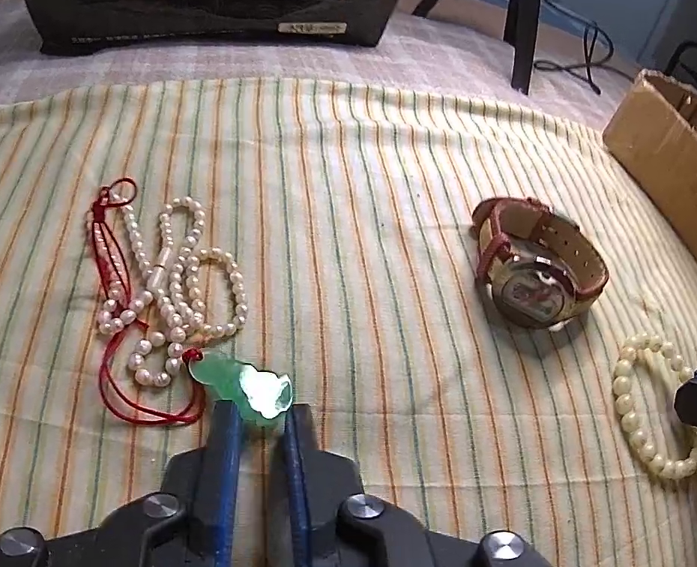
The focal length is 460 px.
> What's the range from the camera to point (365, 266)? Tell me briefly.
Somewhere near 168mm.
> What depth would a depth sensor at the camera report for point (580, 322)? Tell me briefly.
Looks like 180mm.
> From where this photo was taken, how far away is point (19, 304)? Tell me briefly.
It's 120mm away.
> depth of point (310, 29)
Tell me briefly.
Maybe 270mm.
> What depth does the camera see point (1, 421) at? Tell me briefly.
I'd say 98mm.
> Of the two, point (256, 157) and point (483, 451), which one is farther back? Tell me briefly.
Point (256, 157) is deeper.
